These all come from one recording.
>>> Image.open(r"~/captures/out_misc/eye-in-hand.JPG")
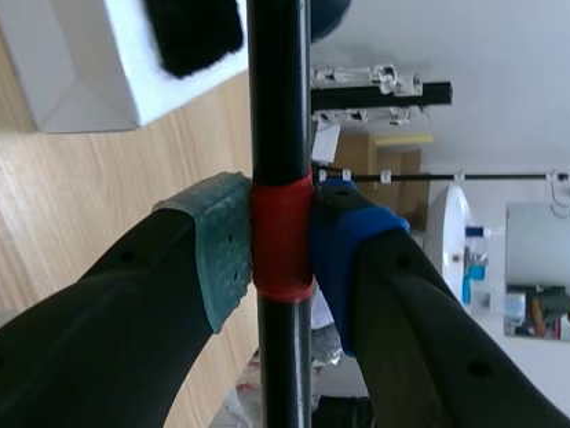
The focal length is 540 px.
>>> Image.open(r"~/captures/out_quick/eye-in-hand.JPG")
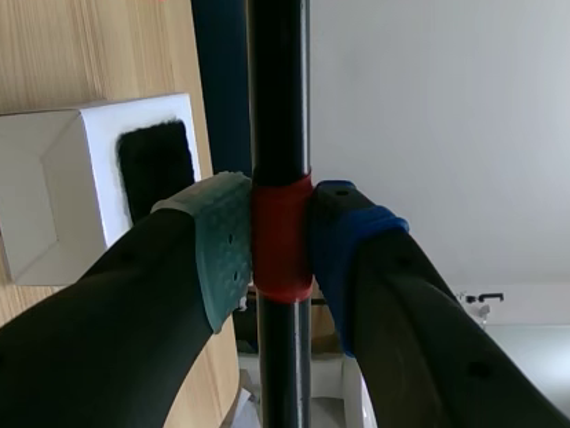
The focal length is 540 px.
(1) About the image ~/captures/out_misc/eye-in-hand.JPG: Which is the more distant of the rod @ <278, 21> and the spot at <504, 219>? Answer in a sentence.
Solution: The spot at <504, 219> is farther.
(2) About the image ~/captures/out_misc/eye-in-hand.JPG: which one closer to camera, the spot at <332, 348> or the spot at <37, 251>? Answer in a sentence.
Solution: The spot at <37, 251> is nearer.
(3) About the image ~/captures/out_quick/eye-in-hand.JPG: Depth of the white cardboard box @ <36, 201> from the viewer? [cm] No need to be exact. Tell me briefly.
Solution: Approximately 36 cm.
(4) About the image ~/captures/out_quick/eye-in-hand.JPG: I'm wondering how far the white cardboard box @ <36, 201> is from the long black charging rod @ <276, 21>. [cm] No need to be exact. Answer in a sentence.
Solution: The distance is about 30 cm.
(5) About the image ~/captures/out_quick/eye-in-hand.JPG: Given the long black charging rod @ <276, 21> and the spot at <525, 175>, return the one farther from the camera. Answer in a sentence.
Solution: The farther one is the spot at <525, 175>.
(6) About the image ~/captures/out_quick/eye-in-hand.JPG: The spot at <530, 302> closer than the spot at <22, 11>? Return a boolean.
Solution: false
